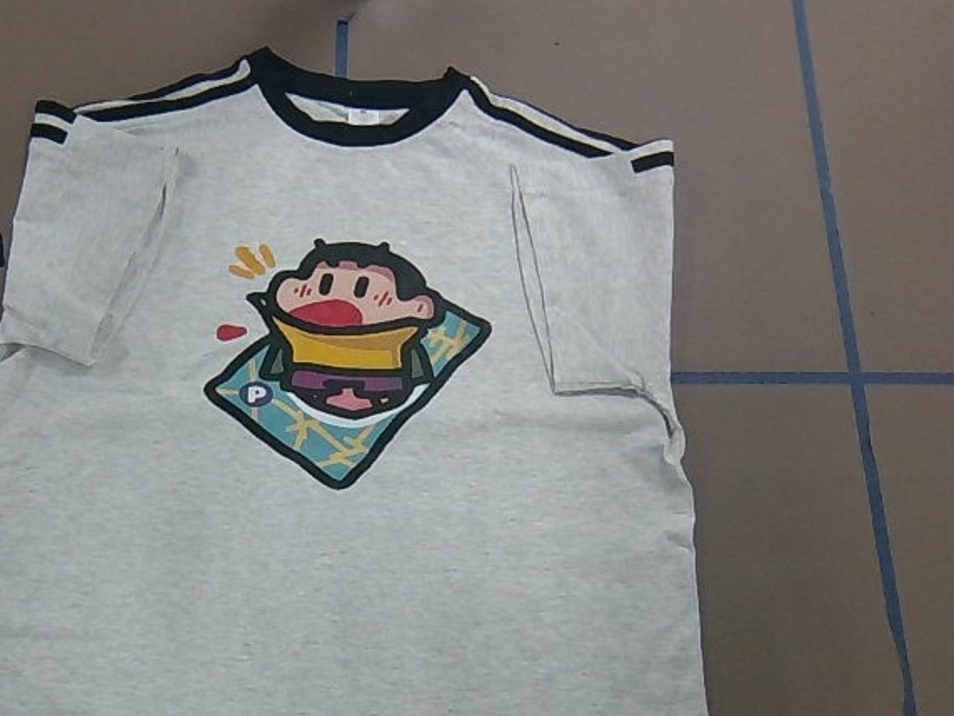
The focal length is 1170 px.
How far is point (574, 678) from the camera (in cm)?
81.9
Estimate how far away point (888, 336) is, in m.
0.921
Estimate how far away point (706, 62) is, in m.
1.018
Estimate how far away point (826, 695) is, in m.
0.820
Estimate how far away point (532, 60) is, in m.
1.018
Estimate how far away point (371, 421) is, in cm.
88.1
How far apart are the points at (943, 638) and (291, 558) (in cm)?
46.8
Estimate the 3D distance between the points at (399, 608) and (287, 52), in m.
0.506
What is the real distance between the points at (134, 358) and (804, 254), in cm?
54.2
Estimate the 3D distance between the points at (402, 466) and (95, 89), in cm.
43.2
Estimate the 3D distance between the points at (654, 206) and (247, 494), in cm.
40.3
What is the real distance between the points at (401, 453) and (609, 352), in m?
0.180
